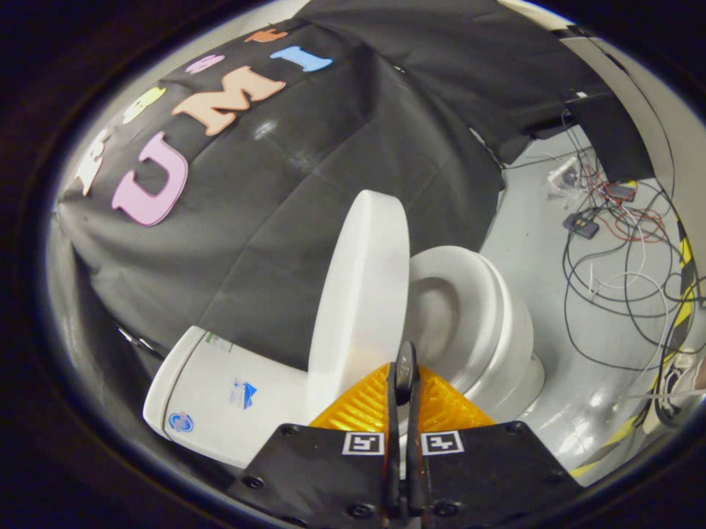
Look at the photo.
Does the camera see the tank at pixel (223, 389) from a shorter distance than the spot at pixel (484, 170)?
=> Yes
